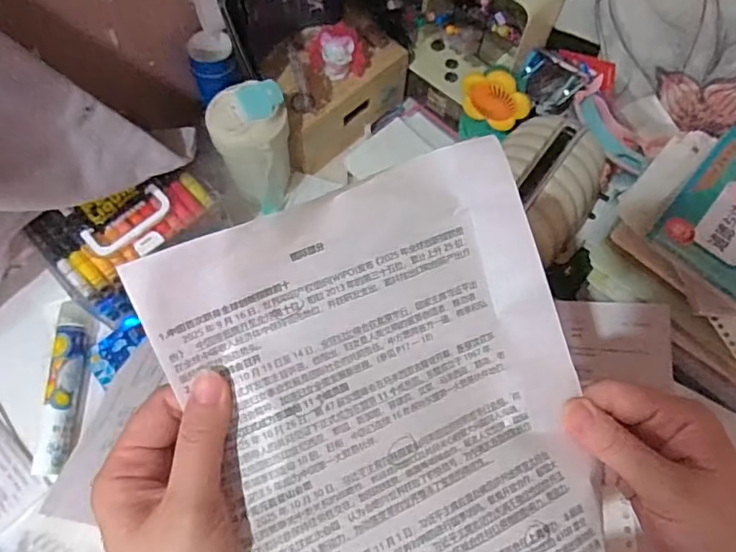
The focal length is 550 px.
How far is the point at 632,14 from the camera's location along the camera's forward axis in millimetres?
626

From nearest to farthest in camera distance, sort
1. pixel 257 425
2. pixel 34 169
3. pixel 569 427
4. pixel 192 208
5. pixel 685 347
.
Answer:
pixel 257 425 < pixel 569 427 < pixel 34 169 < pixel 685 347 < pixel 192 208

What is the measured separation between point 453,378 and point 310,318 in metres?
0.081

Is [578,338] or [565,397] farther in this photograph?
[578,338]

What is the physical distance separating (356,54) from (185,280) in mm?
510

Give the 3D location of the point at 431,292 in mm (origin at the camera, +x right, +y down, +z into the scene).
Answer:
(33, 9, 286)

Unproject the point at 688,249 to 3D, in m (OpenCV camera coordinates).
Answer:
(0.314, -0.026, 0.543)

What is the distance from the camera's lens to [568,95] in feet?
2.312

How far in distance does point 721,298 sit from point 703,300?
0.016m

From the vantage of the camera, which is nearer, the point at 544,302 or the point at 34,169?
the point at 544,302

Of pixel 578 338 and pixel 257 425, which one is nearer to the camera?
pixel 257 425

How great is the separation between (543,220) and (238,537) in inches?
17.62

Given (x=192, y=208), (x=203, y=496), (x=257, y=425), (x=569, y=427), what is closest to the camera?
(x=203, y=496)

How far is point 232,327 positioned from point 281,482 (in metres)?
0.076

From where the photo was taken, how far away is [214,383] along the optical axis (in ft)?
0.838

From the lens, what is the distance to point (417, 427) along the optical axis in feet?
0.914

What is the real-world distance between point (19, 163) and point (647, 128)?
690 millimetres

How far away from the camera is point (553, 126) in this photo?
0.629m

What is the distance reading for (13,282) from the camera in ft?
2.288

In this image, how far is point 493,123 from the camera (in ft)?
2.165

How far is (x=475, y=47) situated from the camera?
70.8 cm

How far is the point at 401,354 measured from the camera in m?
0.284

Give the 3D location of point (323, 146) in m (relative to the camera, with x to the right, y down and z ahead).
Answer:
(-0.059, -0.171, 0.730)
